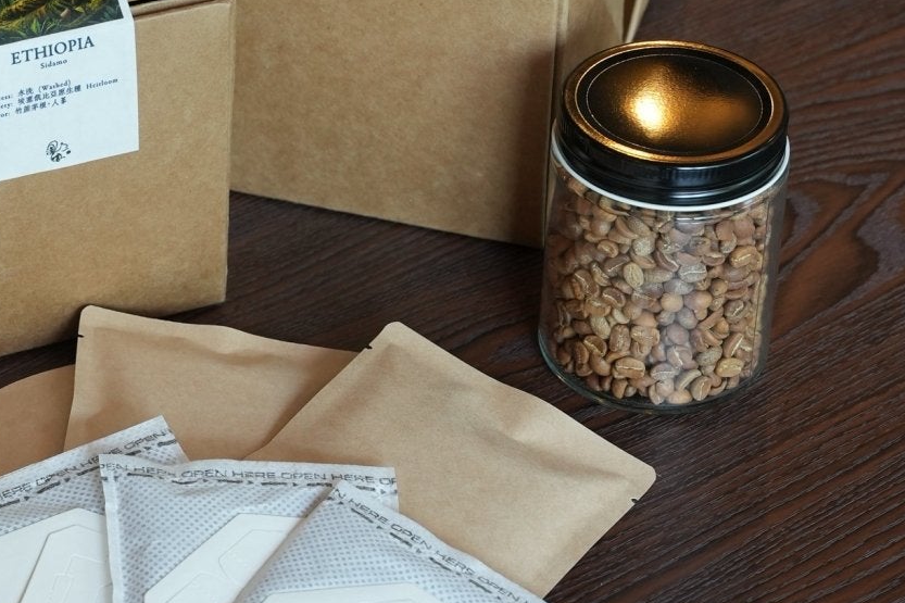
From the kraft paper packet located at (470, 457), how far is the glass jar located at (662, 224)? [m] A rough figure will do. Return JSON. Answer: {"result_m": 0.09}
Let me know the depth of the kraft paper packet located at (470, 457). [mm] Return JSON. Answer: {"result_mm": 1087}
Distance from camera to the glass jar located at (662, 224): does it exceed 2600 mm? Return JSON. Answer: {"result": false}
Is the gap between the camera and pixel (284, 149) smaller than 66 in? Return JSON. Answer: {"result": true}
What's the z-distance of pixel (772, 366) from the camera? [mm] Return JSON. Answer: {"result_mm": 1130}
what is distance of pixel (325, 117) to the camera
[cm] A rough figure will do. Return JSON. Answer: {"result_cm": 118}
